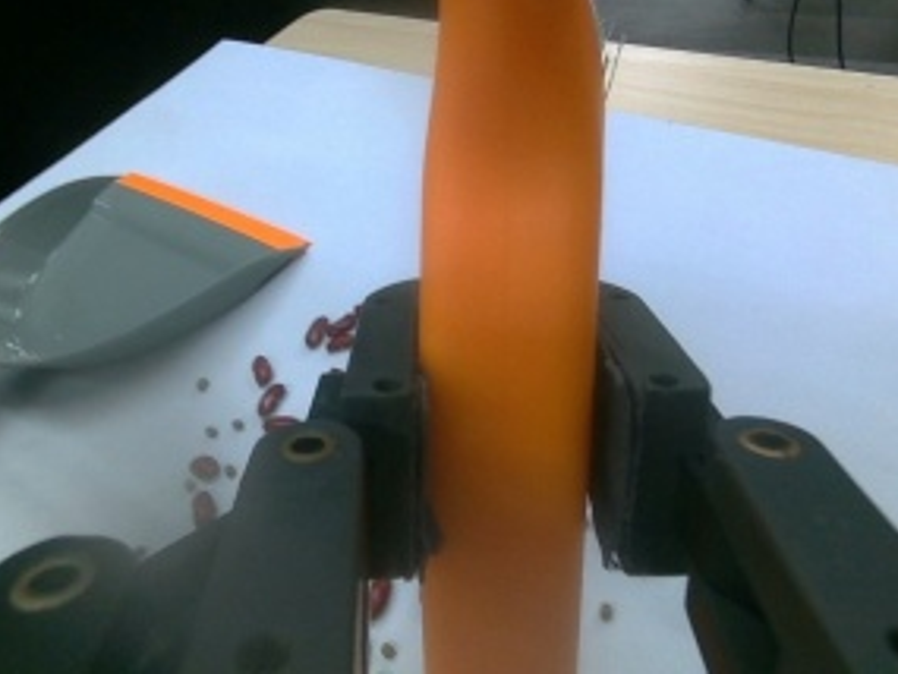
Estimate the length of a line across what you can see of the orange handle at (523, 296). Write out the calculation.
True size ≈ 2.1 cm
Edges: (420, 293), (593, 298)
Size in the image = √((593 - 420)² + (298 - 293)²) = 173 px
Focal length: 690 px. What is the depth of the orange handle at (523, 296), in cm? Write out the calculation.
Distance from the camera = focal length · true size / size in the image = 690 · 2.1 / 173 = 8.4 cm
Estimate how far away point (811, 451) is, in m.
0.067
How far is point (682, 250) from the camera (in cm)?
30.3
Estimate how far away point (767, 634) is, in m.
0.060
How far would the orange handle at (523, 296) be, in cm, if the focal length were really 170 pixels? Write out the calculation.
Distance from the camera = focal length · true size / size in the image = 170 · 2.1 / 173 = 2.1 cm
